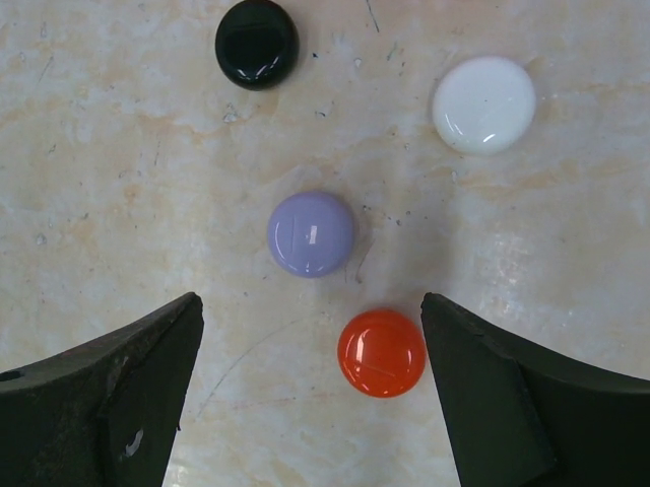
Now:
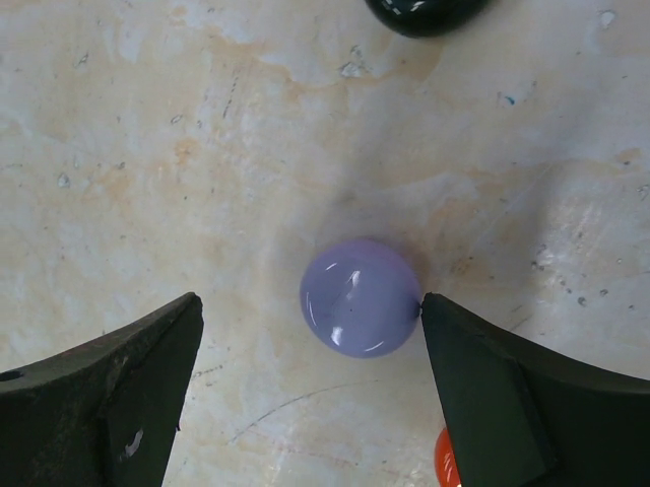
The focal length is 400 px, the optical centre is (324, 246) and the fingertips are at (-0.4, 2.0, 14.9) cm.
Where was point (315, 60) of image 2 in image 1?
[207, 116]
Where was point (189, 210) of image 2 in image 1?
[139, 235]
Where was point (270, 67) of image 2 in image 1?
[180, 127]
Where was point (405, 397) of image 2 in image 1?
[313, 326]
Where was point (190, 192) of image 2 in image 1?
[138, 221]
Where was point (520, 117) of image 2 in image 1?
[331, 122]
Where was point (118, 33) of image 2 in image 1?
[76, 127]
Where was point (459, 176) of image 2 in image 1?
[306, 165]
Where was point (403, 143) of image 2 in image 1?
[270, 153]
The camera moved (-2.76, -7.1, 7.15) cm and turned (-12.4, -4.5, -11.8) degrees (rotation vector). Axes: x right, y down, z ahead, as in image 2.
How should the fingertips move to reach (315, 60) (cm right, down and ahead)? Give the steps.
In image 1: (207, 116)
Lens distortion: small
With the camera's turn undone = (207, 116) rotated by (12.4, 4.5, 11.8) degrees = (270, -6)
Parallax in y = -6 − 60 = -66 px
Pixels from centre = -6 − 246 = -252 px
Depth = (focal length × move down − pixels from centre × move ahead) / parallax = (400 × (-7.1) − (-252) × 7.15) / (-66) = (-2840 − (-1801.8)) / (-66) = -1038.2 / (-66) = 15.7 cm
Right of the camera = (x − centre x) × depth / focal length = (315 − 324) × 15.7 / 400 = -0.4 cm
Down from the camera = (y − centre y) × depth / focal length = (60 − 246) × 15.7 / 400 = -7.3 cm
Offset = (right, down, depth) − fingertips = (-0.4, -7.3, 15.7) − (-0.4, 2.0, 14.9) = (0.0, -9.3, 0.8) cm
Between the fingers? no
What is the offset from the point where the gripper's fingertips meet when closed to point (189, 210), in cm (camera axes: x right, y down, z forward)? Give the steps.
In image 1: (139, 235)
Lens distortion: small
With the camera's turn undone = (139, 235) rotated by (12.4, 4.5, 11.8) degrees = (184, 114)
Parallax in y = 114 − 210 = -96 px
Pixels from centre = 114 − 246 = -132 px
Depth = (focal length × move down − pixels from centre × move ahead) / parallax = (400 × (-7.1) − (-132) × 7.15) / (-96) = (-2840 − (-943.8)) / (-96) = -1896.2 / (-96) = 19.8 cm
Right of the camera = (x − centre x) × depth / focal length = (189 − 324) × 19.8 / 400 = -6.7 cm
Down from the camera = (y − centre y) × depth / focal length = (210 − 246) × 19.8 / 400 = -1.8 cm
Offset = (right, down, depth) − fingertips = (-6.7, -1.8, 19.8) − (-0.4, 2.0, 14.9) = (-6.3, -3.8, 4.9) cm
Between the fingers? no
